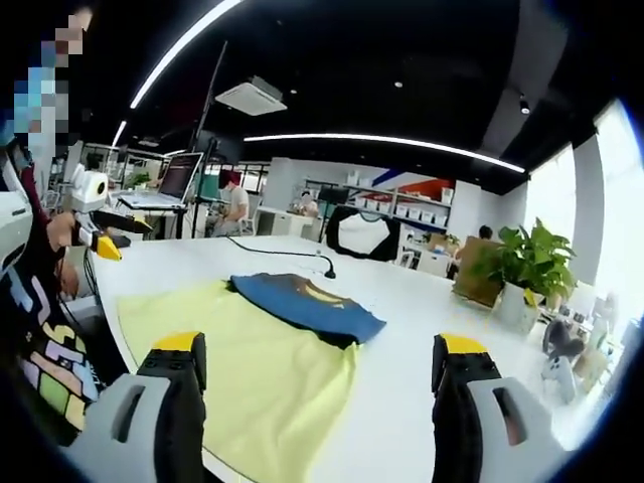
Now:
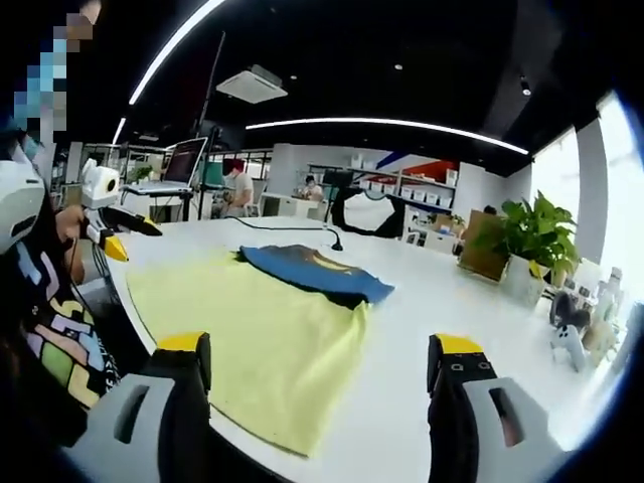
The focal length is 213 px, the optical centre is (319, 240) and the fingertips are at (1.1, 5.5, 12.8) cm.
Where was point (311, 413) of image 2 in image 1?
[298, 460]
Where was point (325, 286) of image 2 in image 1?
[316, 324]
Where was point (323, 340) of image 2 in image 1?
[312, 383]
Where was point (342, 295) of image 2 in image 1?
[333, 335]
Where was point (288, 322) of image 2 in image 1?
[276, 362]
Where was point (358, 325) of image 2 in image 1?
[348, 367]
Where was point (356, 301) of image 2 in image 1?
[347, 342]
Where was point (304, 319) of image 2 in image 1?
[293, 360]
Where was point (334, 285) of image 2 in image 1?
[325, 323]
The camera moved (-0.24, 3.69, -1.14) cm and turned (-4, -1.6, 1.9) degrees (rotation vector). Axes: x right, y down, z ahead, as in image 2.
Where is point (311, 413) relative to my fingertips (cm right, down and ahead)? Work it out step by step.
In image 1: (298, 460)
Lens distortion: too large to triangulate
Depth by eye ~ 12.9 cm
Right of the camera ~ -0.7 cm
Down from the camera ~ 14.0 cm
Offset = (right, down, depth) - fingertips = (-0.7, 14.0, 12.9) - (1.1, 5.5, 12.8) = (-1.8, 8.5, 0.1) cm
Between the fingers? no
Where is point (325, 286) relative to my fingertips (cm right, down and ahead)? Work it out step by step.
In image 1: (316, 324)
Lens distortion: too large to triangulate
Depth by eye ~ 37.8 cm
Right of the camera ~ 1.0 cm
Down from the camera ~ 8.3 cm
Offset = (right, down, depth) - fingertips = (1.0, 8.3, 37.8) - (1.1, 5.5, 12.8) = (-0.1, 2.8, 25.0) cm
Between the fingers? no
